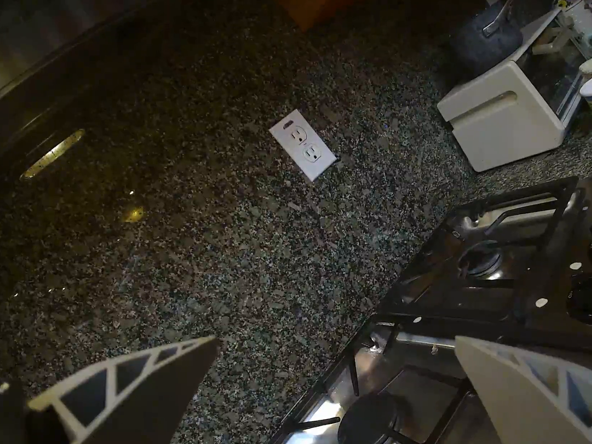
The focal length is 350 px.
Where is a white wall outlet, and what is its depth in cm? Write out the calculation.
Pixel: (292, 131)
Endpoints: (282, 119), (323, 170)
Apparent size = sqrt((323 - 282)**2 + (170 - 119)**2) = 65 px
Physical size ~ 11.2 cm
Depth = focal length * physical size / apparent size = 350 * 11.2 / 65 = 60.3 cm
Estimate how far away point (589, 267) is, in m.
0.348
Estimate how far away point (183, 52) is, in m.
0.513
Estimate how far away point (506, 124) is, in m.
0.647
